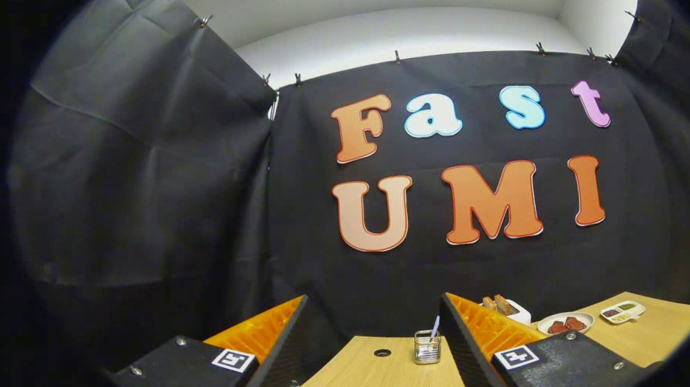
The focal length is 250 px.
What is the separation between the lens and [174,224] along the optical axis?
0.606 m

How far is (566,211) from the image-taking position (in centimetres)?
61.9

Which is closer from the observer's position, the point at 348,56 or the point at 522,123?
the point at 522,123

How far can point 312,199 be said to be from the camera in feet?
3.266

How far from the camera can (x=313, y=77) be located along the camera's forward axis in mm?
1310

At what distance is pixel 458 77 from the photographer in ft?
2.959

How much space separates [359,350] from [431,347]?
277mm

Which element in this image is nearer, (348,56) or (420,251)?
(420,251)

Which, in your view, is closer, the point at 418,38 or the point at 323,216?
the point at 323,216

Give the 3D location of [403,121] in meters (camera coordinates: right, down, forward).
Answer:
(0.223, -0.326, 0.937)

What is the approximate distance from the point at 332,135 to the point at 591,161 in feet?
3.506

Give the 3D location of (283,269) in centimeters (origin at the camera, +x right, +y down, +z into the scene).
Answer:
(-25.3, 34.7, 95.6)

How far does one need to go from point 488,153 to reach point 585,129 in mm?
492

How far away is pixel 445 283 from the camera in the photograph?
28.83 inches

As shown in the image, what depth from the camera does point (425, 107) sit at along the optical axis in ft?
3.006

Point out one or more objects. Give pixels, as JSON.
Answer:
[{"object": "small tray", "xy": [622, 311]}, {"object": "small glass jar", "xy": [426, 348]}]

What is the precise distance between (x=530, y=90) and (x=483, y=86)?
216 mm

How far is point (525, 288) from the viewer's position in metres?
0.618
